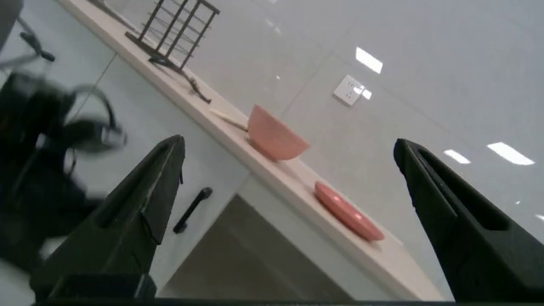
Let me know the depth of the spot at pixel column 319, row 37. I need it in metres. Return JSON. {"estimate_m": 1.043}
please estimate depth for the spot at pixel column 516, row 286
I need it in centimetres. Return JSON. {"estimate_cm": 6.2}
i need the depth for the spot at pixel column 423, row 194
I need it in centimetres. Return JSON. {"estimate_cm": 10.0}
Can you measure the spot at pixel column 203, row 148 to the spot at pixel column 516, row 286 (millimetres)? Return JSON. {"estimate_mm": 495}
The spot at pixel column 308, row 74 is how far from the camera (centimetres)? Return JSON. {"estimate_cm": 104.8}
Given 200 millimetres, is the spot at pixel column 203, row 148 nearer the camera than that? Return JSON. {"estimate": false}
